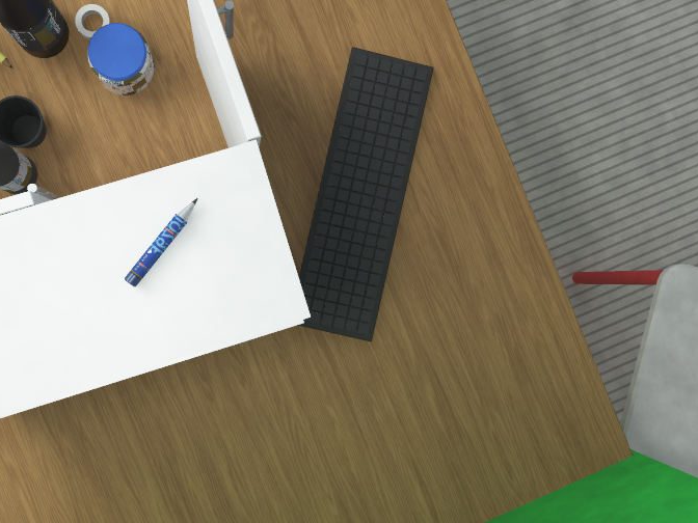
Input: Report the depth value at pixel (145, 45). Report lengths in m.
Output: 1.27m
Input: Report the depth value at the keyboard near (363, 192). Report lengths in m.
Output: 1.38m
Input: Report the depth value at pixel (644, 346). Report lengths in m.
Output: 1.65m
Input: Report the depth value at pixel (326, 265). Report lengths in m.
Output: 1.36m
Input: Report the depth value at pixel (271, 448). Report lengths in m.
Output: 1.36m
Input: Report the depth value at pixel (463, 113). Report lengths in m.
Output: 1.41m
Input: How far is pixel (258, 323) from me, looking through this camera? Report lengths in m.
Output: 0.88m
